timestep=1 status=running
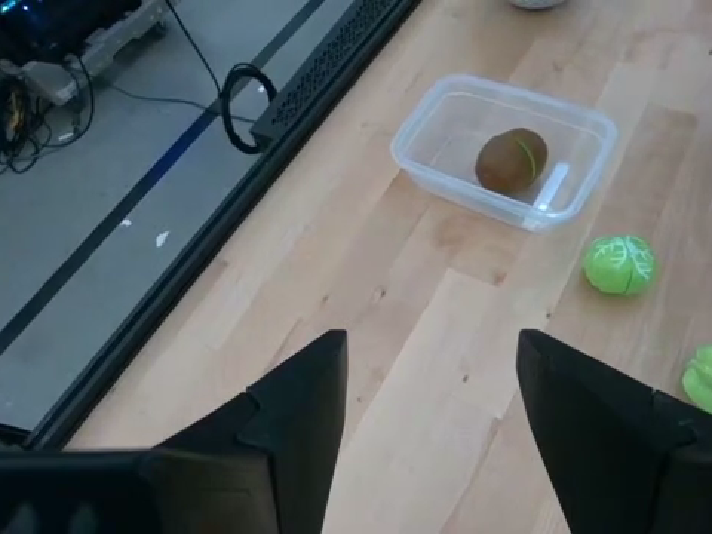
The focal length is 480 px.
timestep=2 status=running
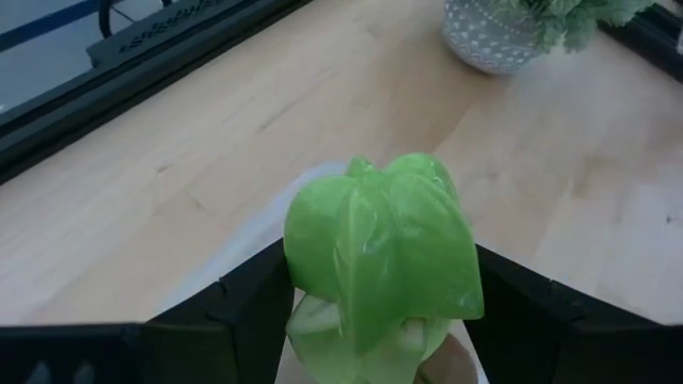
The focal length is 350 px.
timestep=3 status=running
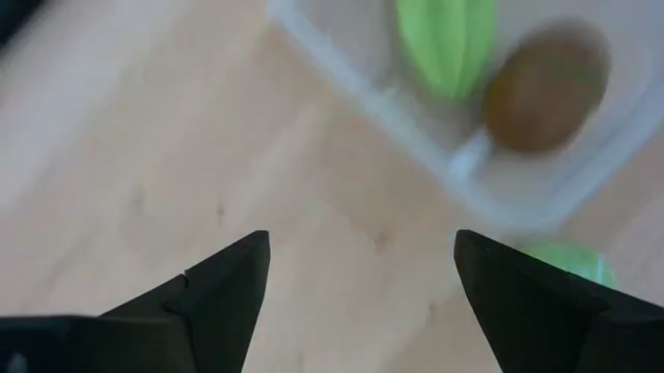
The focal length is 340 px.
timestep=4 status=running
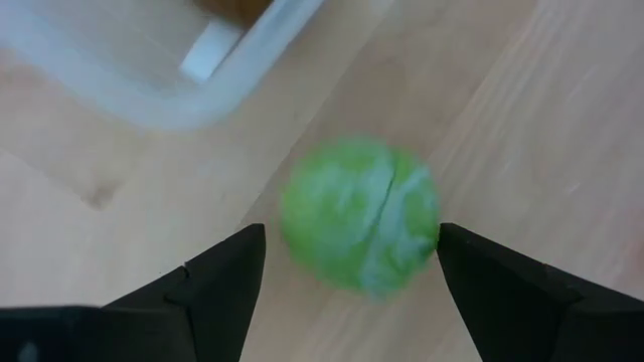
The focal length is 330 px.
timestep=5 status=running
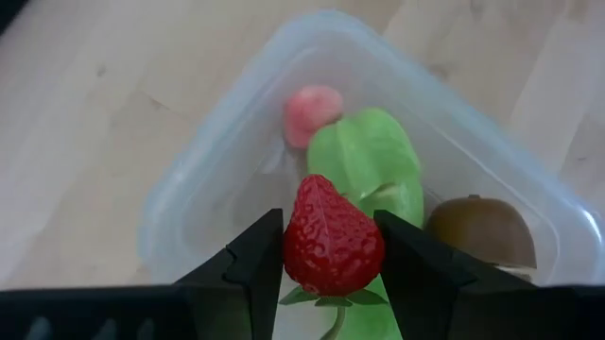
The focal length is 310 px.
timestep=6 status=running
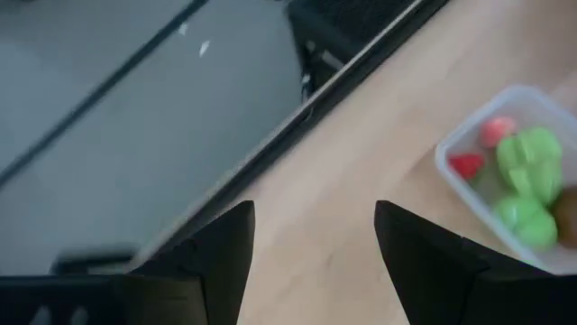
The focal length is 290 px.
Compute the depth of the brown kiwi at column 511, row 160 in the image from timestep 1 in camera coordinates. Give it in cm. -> Approx. 39.6 cm.
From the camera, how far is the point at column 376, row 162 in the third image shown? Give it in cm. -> Approx. 19.8 cm.
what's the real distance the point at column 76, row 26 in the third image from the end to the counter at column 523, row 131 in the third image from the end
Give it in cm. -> Approx. 18.1 cm.
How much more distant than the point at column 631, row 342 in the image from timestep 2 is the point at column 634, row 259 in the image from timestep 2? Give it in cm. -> Approx. 19.4 cm.
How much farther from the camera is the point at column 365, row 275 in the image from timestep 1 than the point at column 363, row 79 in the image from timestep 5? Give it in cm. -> 25.1 cm.
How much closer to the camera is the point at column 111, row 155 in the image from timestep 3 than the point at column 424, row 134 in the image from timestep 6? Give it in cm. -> 12.9 cm.
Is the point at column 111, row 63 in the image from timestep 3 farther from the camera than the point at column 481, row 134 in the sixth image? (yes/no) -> No.
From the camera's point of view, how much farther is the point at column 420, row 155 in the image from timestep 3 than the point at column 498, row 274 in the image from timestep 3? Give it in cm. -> Approx. 11.4 cm.
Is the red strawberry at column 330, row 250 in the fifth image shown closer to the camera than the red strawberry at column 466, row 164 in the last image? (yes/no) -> Yes.
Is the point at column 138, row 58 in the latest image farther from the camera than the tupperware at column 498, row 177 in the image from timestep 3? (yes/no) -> Yes.
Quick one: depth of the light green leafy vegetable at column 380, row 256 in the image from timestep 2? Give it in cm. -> Approx. 7.7 cm.
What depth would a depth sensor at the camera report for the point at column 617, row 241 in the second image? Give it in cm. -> Approx. 24.4 cm.
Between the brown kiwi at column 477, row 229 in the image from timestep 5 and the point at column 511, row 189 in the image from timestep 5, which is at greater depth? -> The point at column 511, row 189 in the image from timestep 5.
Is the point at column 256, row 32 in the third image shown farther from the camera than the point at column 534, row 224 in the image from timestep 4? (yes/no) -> Yes.
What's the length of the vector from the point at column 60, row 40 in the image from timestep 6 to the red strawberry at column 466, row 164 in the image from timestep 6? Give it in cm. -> Approx. 204.3 cm.
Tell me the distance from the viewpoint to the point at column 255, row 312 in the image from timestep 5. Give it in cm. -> Approx. 6.4 cm.
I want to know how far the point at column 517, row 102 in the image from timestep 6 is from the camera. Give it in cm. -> Approx. 29.0 cm.
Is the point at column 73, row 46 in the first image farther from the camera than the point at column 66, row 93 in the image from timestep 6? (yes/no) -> Yes.
